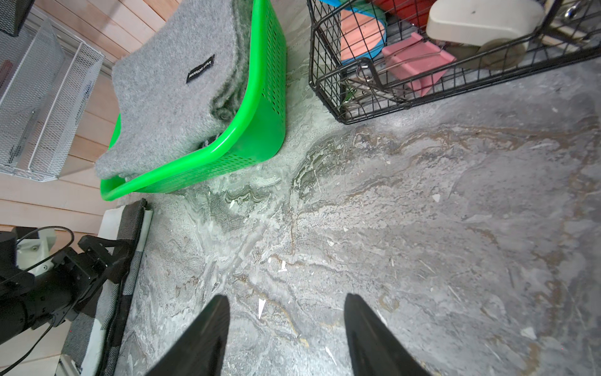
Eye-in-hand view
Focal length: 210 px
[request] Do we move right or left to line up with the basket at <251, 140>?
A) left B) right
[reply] A
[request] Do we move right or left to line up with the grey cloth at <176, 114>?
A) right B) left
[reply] B
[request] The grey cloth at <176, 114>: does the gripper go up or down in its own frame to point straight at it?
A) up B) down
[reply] A
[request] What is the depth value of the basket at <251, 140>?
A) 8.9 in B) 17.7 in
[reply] A
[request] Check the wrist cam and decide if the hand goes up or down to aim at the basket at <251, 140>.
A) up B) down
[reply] A
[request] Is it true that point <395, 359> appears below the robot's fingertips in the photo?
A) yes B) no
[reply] A
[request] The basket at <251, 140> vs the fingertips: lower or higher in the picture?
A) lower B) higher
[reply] B
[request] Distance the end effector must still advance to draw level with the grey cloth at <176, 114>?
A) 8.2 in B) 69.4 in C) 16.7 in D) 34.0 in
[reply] A
